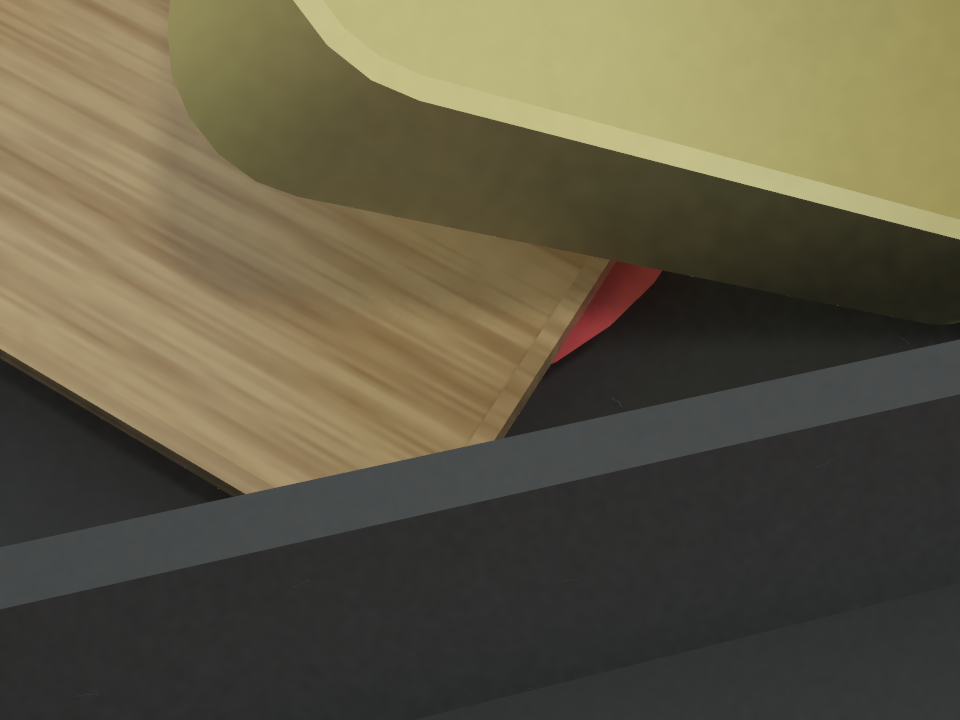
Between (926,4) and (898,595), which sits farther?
(926,4)

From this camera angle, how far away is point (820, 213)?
30.9 cm

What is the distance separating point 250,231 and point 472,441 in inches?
4.18

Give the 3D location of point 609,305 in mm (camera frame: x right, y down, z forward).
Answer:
(42, -18, 396)

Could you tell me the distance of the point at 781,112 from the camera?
0.393 metres

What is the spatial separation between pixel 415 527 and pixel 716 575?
0.112 m

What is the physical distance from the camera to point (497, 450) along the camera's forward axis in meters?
0.215

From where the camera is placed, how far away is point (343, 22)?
1.034 ft

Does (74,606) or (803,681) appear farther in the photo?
(803,681)

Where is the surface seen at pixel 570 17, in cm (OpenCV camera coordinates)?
(2.6, -10.0, 35.5)

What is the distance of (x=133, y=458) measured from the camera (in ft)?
1.281

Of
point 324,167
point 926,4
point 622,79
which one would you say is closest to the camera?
point 324,167

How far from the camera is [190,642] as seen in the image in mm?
240

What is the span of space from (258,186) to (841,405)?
9.43 inches

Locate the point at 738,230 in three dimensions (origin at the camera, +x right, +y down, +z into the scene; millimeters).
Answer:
(69, -34, 323)

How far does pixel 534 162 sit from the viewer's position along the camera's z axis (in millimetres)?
279

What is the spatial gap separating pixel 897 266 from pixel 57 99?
0.282 meters

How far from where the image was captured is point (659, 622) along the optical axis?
0.328 metres

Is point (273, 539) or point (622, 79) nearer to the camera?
point (273, 539)

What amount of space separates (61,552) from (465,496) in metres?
0.068

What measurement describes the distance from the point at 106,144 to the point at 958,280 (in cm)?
27.8

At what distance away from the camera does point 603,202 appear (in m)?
0.304

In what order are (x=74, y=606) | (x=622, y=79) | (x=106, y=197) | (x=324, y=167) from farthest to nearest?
(x=106, y=197) → (x=622, y=79) → (x=324, y=167) → (x=74, y=606)
